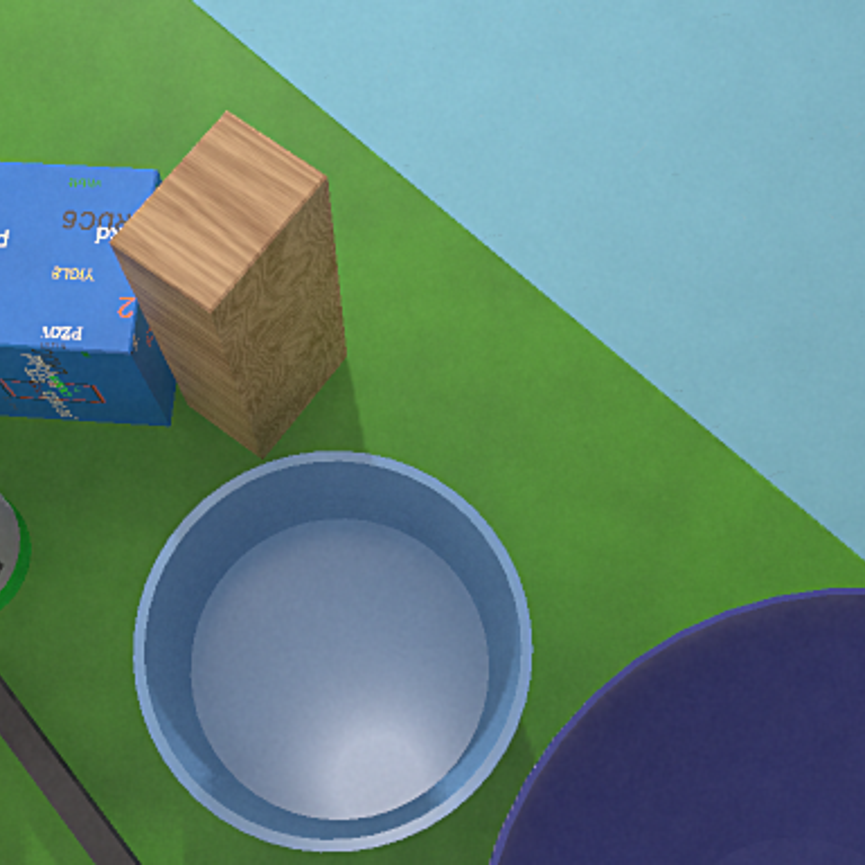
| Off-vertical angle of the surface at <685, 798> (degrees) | 57 |
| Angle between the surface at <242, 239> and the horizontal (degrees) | 0 |
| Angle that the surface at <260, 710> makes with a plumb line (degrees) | 90 |
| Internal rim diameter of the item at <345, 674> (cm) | 12.0 |
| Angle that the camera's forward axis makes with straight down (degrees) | 19 |
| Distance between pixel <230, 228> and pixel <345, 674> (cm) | 17.3 |
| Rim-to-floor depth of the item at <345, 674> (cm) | 5.1 |
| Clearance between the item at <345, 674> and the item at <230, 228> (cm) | 2.0 |
